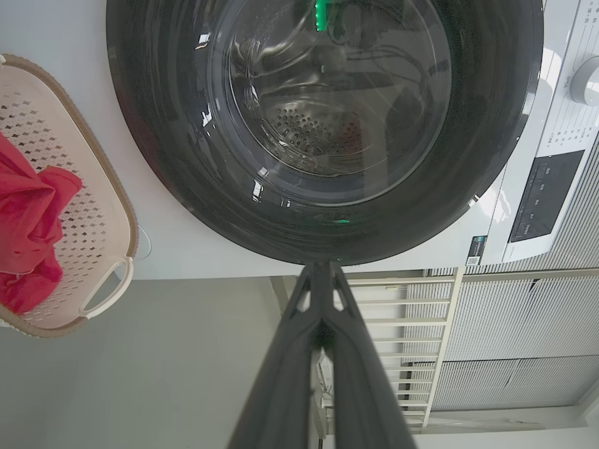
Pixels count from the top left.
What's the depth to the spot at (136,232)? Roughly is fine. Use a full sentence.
Along the camera's viewing axis, the spot at (136,232) is 49 centimetres out.
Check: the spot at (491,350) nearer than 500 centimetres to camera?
Yep.
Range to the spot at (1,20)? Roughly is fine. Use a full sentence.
From where the picture was taken, the spot at (1,20) is about 36 centimetres away.
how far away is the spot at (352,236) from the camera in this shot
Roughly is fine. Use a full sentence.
The z-distance from the camera to the spot at (352,236) is 45 centimetres.
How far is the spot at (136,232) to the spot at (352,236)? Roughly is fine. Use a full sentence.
Between the spot at (136,232) and the spot at (352,236), the distance is 33 centimetres.
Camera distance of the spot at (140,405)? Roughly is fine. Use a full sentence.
The z-distance from the camera to the spot at (140,405) is 71 centimetres.
